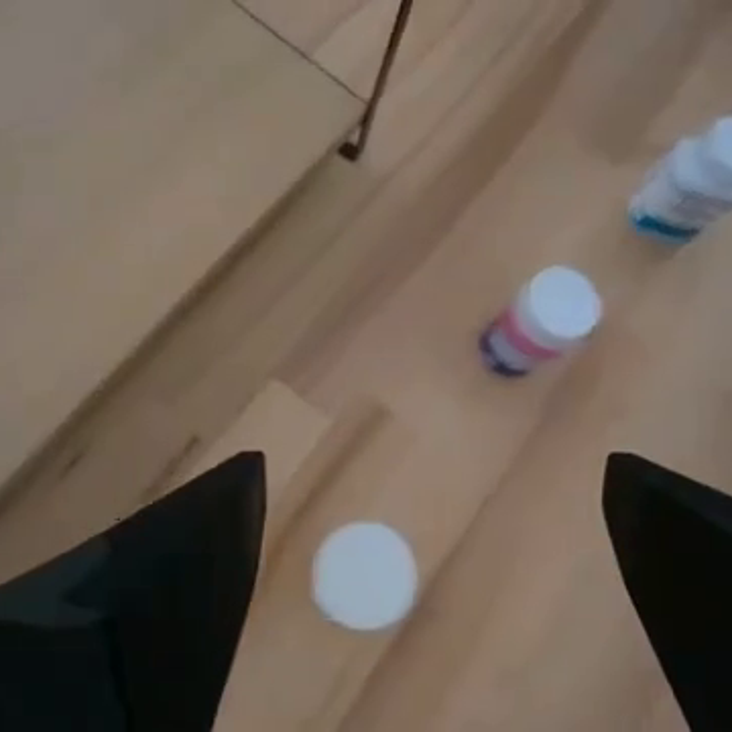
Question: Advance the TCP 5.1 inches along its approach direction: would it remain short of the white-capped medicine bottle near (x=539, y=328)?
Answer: Yes

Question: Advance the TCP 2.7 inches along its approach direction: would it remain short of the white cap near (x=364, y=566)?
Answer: Yes

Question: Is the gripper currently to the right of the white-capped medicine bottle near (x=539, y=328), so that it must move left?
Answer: No

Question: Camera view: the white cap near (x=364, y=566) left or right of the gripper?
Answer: Left

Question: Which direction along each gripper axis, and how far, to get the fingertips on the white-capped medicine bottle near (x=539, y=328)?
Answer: 2.6 inches right / 1.4 inches down / 8.4 inches forward

